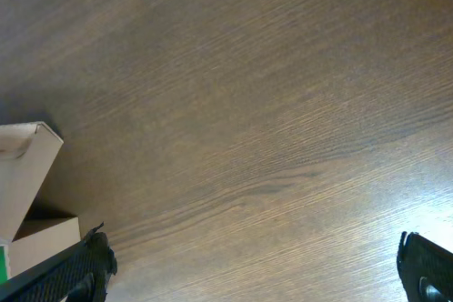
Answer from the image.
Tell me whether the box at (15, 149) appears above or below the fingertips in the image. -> above
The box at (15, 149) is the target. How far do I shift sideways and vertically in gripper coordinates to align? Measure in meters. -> 0.321 left and 0.100 down
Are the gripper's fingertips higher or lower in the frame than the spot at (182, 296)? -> higher
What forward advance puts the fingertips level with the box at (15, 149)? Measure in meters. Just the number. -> 0.270
